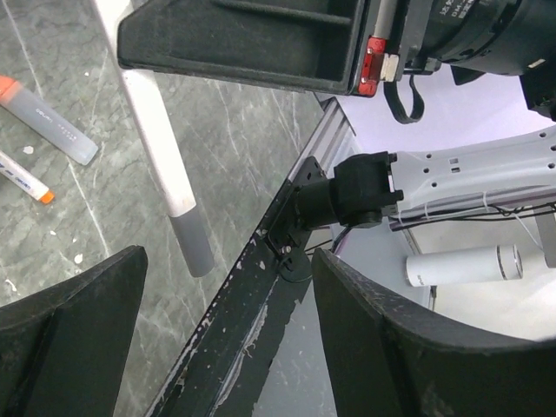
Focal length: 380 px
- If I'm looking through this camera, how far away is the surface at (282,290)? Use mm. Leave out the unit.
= 488
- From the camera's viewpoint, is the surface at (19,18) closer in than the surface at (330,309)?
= no
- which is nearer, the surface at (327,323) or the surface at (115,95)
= surface at (327,323)
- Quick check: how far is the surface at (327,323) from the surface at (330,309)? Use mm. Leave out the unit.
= 7
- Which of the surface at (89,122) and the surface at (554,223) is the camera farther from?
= surface at (554,223)
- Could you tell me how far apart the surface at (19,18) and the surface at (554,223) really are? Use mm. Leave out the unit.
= 888
